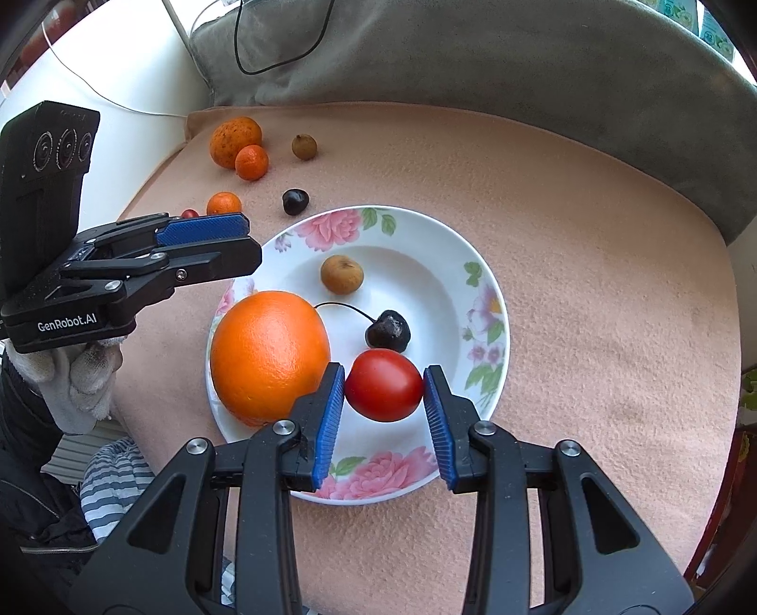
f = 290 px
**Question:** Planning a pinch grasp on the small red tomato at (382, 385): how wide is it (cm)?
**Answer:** About 3.1 cm.

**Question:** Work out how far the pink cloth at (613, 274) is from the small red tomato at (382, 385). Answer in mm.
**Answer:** That's roughly 187 mm.

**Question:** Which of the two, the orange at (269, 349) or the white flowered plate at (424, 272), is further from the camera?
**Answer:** The white flowered plate lies farther out.

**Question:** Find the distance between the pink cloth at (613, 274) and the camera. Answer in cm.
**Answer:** Roughly 16.5 cm from the viewpoint.

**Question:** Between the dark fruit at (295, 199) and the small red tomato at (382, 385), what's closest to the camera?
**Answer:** The small red tomato is in front.

